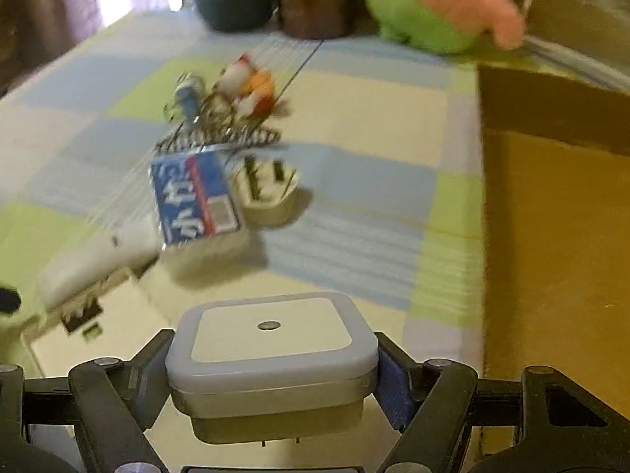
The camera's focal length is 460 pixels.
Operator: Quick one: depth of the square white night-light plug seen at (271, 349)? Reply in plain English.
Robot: Looks like 11.4 centimetres.
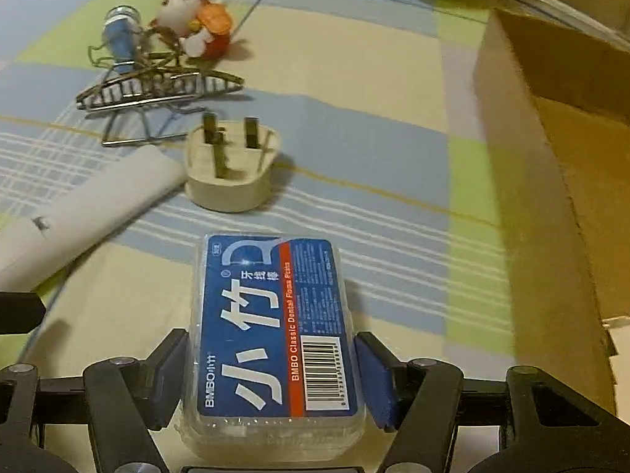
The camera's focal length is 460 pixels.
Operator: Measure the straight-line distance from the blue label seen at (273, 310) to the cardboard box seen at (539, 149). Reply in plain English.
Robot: Just about 13.8 centimetres.
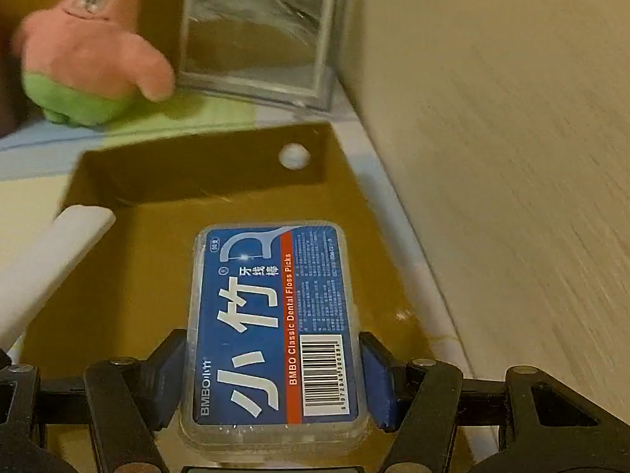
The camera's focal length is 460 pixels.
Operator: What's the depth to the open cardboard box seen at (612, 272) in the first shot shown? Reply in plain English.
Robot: Roughly 25.4 centimetres from the viewpoint.
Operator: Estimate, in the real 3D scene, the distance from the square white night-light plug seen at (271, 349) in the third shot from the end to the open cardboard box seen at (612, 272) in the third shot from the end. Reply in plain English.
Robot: About 27.4 centimetres, straight-line.
